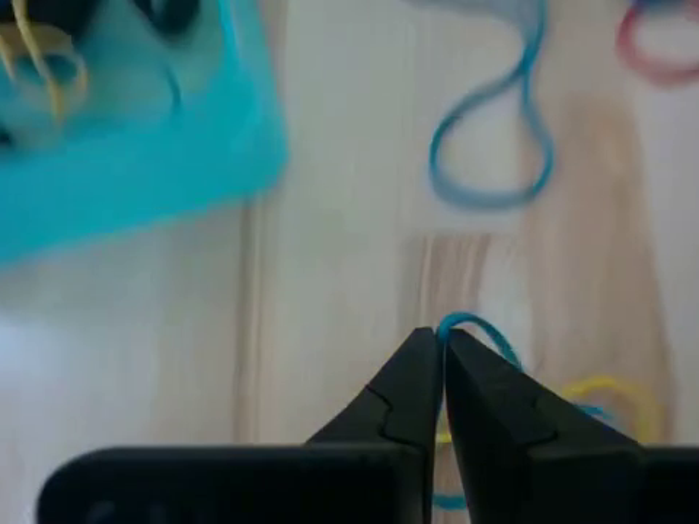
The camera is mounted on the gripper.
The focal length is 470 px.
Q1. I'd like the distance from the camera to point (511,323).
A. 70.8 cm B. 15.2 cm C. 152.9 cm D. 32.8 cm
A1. B

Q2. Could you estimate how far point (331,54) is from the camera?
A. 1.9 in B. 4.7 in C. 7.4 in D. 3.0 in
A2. C

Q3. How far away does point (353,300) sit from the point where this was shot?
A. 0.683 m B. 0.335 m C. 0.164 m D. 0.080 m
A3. C

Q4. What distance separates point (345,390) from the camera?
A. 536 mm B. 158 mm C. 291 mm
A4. B

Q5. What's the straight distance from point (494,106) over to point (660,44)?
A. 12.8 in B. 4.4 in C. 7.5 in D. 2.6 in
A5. D

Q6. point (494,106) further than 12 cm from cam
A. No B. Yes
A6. B

